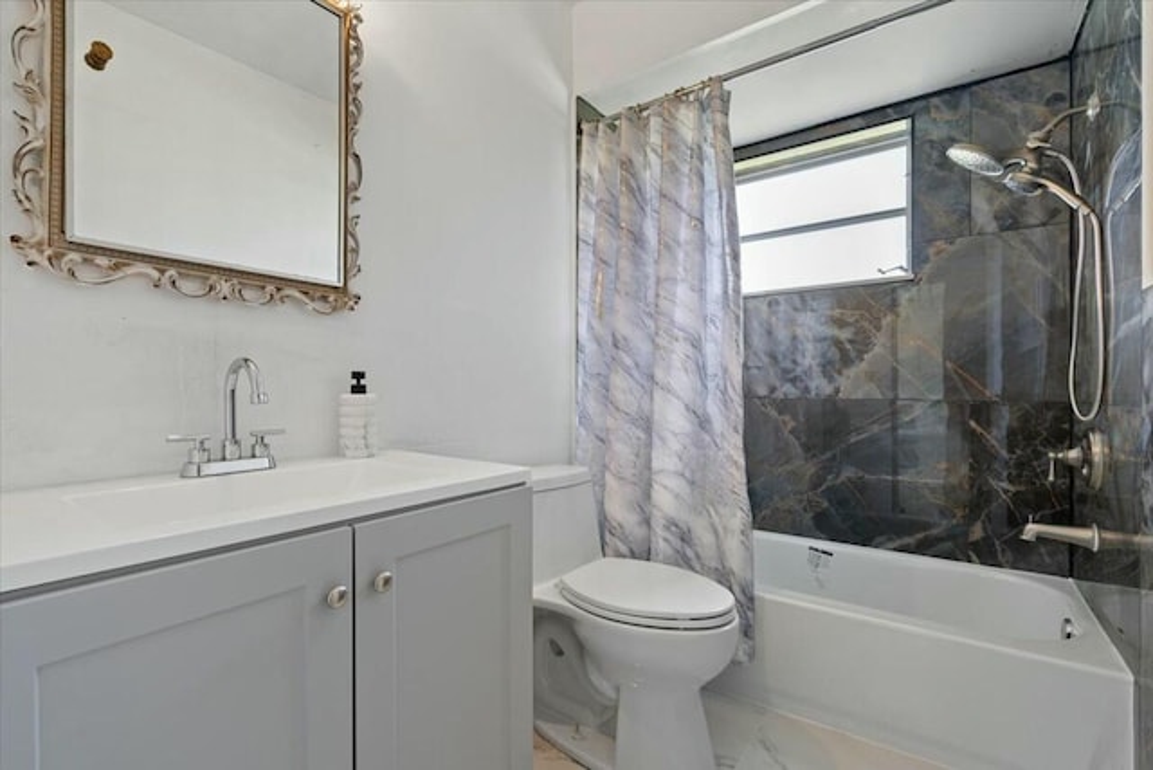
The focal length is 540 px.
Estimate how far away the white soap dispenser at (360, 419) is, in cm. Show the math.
Edge pixels: (356, 370), (358, 457)
True size ≈ 21.0 cm
Size in the image = √((358 − 356)² + (457 − 370)²) = 87 px
Distance = focal length × true size / size in the image = 540 × 21.0 / 87 = 130.3 cm
